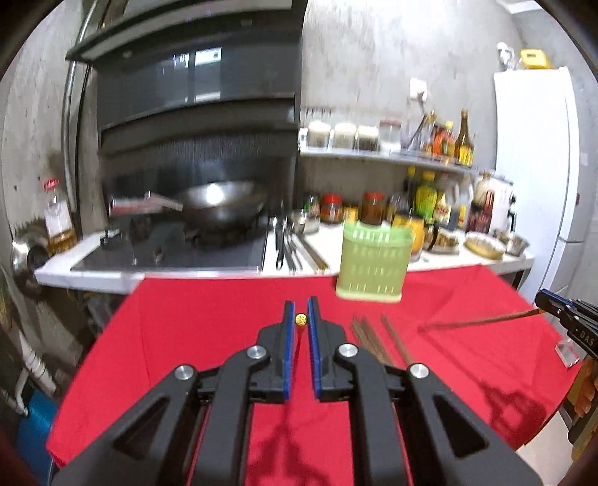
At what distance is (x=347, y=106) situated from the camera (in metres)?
0.76

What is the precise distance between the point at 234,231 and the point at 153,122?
1.941 feet

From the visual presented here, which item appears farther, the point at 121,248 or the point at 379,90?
the point at 379,90

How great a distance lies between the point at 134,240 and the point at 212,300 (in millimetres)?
513

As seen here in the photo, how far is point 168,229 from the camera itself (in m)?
0.80

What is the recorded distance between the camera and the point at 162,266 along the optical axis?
54.5 centimetres

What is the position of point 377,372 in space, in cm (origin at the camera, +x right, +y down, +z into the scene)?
(2.4, 3.7, 6.0)

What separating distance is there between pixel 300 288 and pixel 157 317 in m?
0.30

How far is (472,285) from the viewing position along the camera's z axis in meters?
0.47

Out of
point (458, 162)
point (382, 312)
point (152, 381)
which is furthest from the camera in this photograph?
point (458, 162)

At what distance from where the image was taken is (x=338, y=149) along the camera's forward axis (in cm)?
74.7

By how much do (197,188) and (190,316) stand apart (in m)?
0.56

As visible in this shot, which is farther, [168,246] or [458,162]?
[458,162]

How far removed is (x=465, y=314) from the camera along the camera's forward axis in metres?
0.38

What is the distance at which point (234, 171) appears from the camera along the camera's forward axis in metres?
0.82

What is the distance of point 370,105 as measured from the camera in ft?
2.47

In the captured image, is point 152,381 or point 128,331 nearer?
point 152,381

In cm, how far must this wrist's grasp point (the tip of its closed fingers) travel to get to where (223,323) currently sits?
29.5

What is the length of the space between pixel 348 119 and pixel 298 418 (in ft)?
3.04

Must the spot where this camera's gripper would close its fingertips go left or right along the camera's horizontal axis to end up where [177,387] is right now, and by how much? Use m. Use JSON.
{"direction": "left", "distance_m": 0.034}

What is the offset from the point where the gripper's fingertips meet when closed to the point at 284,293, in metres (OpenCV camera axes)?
(-0.029, 0.051, 0.338)

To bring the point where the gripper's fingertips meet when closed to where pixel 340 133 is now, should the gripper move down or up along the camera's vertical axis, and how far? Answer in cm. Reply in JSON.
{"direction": "up", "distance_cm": 44.4}

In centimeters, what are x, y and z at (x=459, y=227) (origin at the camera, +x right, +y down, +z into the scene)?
(74.4, -11.5, 87.6)

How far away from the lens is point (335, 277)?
526 mm

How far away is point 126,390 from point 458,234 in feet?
3.84

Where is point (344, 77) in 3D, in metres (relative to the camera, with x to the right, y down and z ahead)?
(0.178, -0.684, 0.699)

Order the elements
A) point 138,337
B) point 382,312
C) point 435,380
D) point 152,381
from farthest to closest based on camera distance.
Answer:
1. point 382,312
2. point 138,337
3. point 152,381
4. point 435,380
